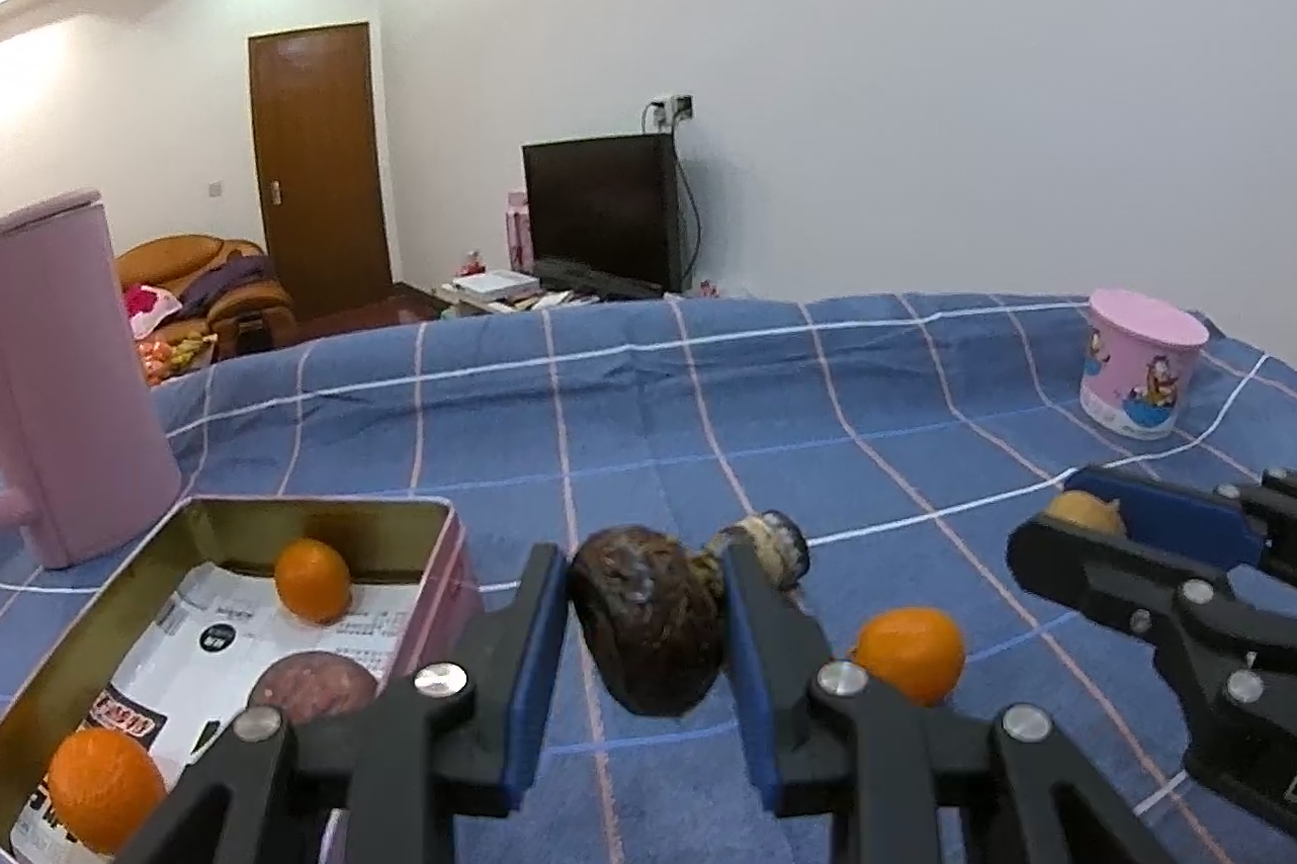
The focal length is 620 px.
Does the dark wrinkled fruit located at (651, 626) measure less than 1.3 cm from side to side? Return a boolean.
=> False
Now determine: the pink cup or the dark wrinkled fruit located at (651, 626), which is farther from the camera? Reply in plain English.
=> Between the pink cup and the dark wrinkled fruit located at (651, 626), the more distant from the lens is the pink cup.
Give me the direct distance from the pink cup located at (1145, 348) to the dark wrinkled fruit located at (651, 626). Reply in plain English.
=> The 3D distance between the pink cup located at (1145, 348) and the dark wrinkled fruit located at (651, 626) comes to 41.0 cm.
